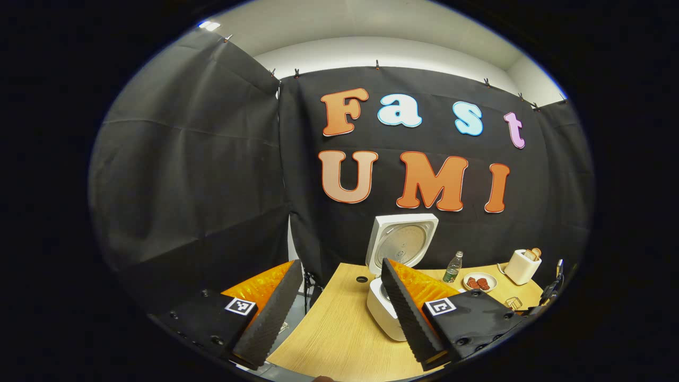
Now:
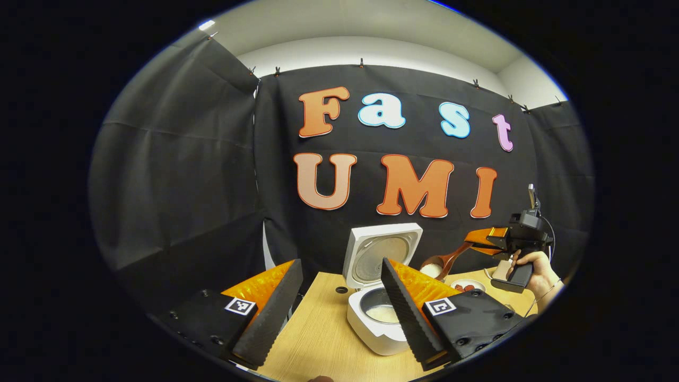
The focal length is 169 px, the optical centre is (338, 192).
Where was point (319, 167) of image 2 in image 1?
[343, 164]
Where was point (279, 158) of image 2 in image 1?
[303, 156]
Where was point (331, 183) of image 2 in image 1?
[354, 179]
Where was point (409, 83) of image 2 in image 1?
[424, 83]
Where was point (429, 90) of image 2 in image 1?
[442, 90]
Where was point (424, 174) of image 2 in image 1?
[440, 170]
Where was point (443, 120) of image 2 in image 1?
[457, 118]
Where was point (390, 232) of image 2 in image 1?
[409, 220]
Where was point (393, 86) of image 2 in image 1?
[409, 86]
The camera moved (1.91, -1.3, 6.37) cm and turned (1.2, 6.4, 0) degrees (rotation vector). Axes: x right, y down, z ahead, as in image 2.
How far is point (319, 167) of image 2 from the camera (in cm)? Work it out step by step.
Same point in image 1: (343, 164)
Lens distortion: small
Corrected for the turn = (343, 164) rotated by (-1.2, -6.4, 0) degrees = (324, 168)
Disparity in x = 324 - 319 = 5 px, too small to triangulate
Depth by eye ≈ 81.8 cm
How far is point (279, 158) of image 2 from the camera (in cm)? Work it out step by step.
Same point in image 1: (303, 156)
Lens distortion: small
Corrected for the turn = (303, 156) rotated by (-1.2, -6.4, 0) degrees = (283, 159)
Disparity in x = 283 - 279 = 4 px, too small to triangulate
Depth by eye ≈ 87.0 cm
